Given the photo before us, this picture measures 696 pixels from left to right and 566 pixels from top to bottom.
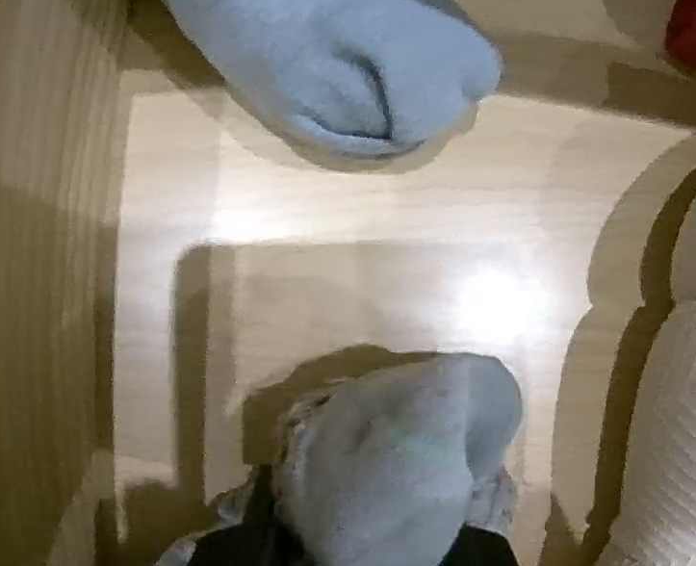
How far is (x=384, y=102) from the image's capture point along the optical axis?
0.389ft

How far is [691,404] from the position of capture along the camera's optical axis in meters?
0.116

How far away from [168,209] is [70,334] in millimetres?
42

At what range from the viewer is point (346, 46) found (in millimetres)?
110

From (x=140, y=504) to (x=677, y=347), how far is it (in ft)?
0.470

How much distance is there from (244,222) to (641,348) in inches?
4.63

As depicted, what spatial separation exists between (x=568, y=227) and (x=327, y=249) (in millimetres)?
67

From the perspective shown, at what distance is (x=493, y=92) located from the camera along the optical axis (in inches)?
6.17

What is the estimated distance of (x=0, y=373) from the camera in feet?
0.297

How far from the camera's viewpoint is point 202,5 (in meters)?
0.114

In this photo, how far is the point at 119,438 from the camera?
14.4 centimetres

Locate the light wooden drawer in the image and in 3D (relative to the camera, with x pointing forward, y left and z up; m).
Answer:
(14, 276), at (0.096, 0.061, 0.002)

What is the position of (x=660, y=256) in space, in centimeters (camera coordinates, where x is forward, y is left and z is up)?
(15.9, -9.3, 0.9)

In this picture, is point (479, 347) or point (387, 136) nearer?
point (387, 136)

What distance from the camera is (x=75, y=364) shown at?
0.126 metres

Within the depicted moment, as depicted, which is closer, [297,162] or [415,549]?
[415,549]

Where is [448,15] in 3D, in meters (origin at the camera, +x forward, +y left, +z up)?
(0.115, -0.021, 0.057)

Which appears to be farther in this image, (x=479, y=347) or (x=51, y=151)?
(x=479, y=347)
